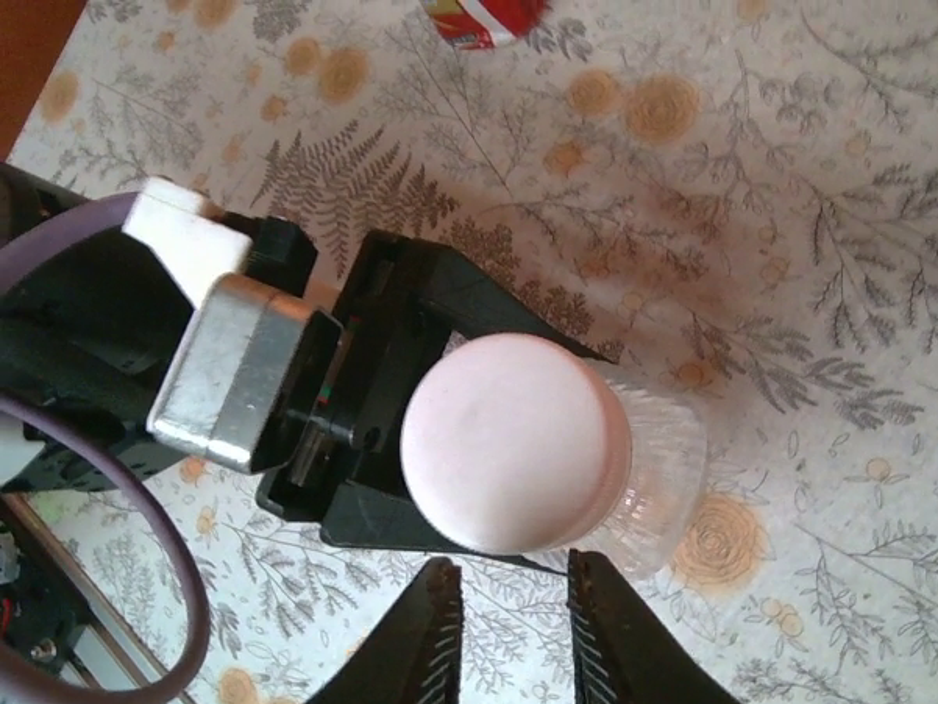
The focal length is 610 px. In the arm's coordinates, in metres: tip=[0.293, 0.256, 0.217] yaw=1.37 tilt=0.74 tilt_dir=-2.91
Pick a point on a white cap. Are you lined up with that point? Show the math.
White cap: pixel (508, 445)
Spot straight below the gripper: (531, 577)
Offset right in the picture: about -0.003 m
Offset up in the picture: about 0.022 m
Picture right, in the arm's axes = (cos(yaw), sin(yaw)) = (cos(1.37), sin(1.37)) = (0.199, 0.980)
Picture up, in the arm's axes = (-sin(yaw), cos(yaw)) = (-0.980, 0.199)
Move = offset right * picture right + offset up * picture up = -0.003 * (0.199, 0.980) + 0.022 * (-0.980, 0.199) = (-0.022, 0.001) m
New position = tip + move = (0.293, 0.256) + (-0.022, 0.001) = (0.271, 0.257) m
Distance to move = sqrt((-0.022)^2 + 0.001^2) = 0.022 m
Lined up (within 0.02 m)? 0.022 >= 0.02, so no
